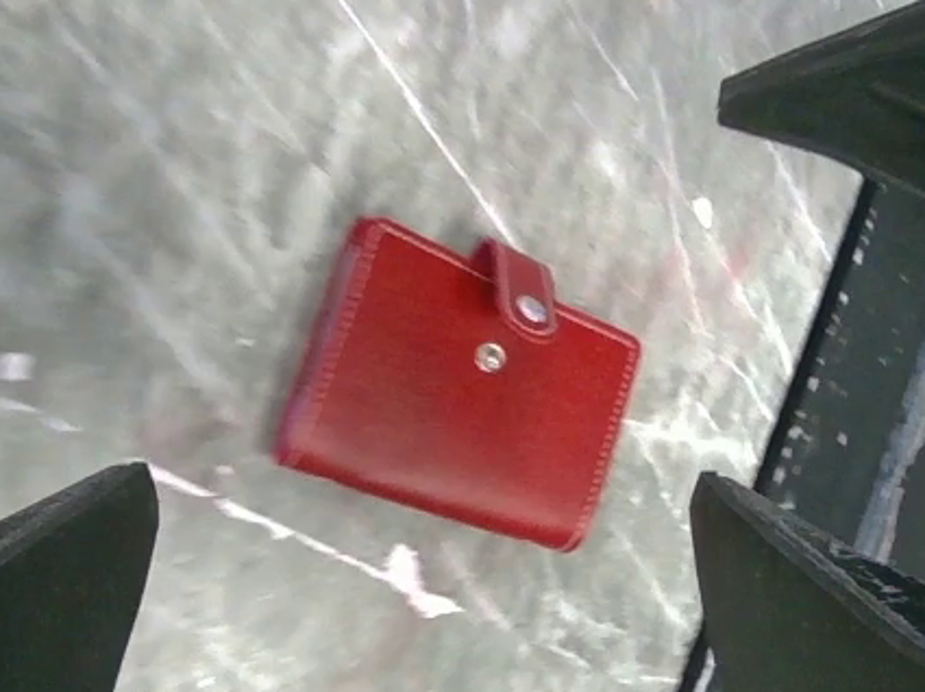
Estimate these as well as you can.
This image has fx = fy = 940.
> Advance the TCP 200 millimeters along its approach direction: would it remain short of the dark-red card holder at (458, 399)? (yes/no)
no
